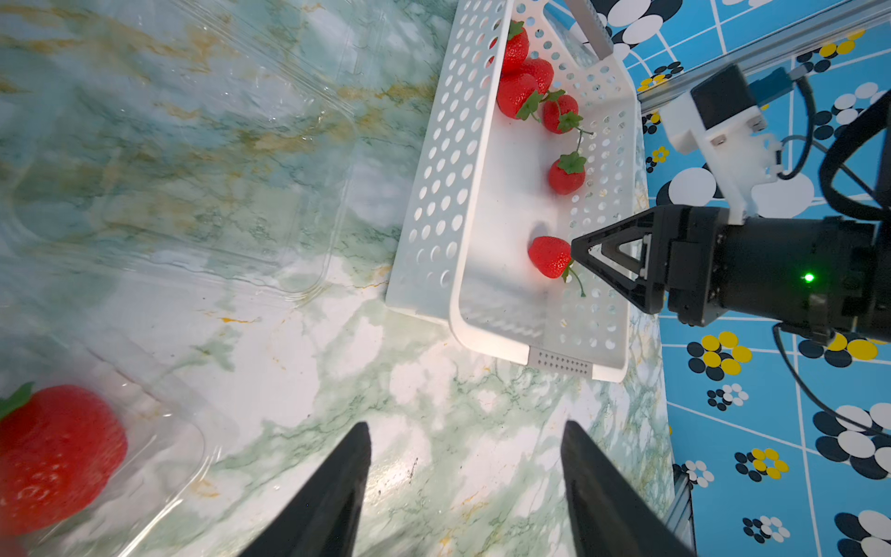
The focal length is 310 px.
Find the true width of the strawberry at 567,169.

3.7 cm.

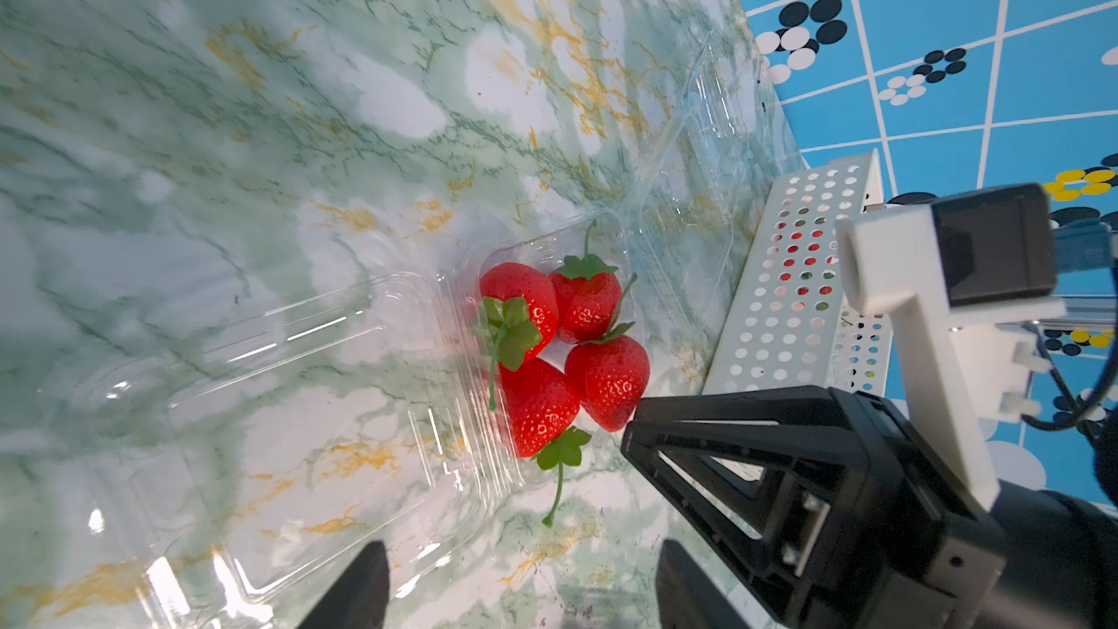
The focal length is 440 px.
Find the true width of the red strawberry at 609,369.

3.7 cm.

